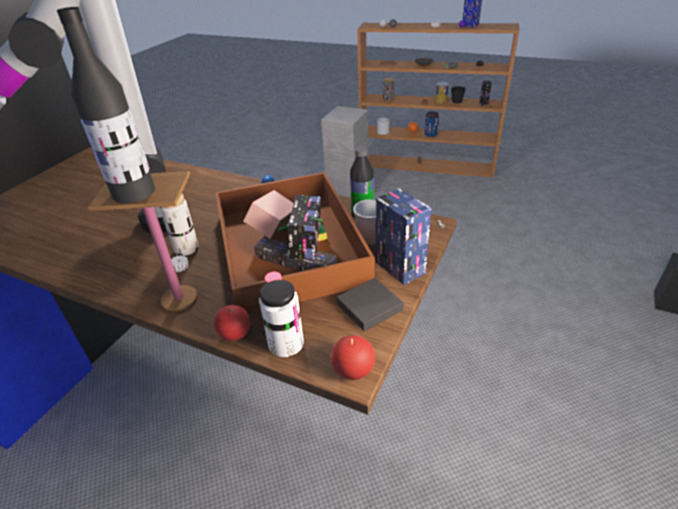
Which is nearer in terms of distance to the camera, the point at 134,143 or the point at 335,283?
the point at 134,143

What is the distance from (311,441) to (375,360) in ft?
2.90

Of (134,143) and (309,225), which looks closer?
(134,143)

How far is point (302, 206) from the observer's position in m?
1.07

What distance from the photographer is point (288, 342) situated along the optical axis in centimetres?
86.3

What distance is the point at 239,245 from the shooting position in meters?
1.17

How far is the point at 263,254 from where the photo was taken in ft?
3.62

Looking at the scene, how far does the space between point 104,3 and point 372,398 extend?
92.3 cm

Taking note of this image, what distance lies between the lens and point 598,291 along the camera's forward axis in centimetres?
213.1

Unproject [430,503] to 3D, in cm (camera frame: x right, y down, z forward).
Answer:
(27.9, 75.9, 144.7)

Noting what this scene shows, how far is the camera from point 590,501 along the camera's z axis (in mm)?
1434

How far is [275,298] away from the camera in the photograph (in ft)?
2.65

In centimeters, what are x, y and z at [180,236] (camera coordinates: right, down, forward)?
(-37.7, -4.3, 110.7)

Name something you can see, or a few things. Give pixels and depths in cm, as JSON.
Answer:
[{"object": "bottle", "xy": [360, 179], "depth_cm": 116.0}, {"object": "box", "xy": [402, 235], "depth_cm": 95.9}, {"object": "jar", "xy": [281, 317], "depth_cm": 81.9}, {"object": "cup", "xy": [366, 222], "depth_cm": 110.1}]

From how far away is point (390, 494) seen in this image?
1474mm

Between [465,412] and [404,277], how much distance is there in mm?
896

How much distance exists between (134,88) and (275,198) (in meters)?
0.40

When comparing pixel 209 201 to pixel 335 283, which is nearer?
pixel 335 283
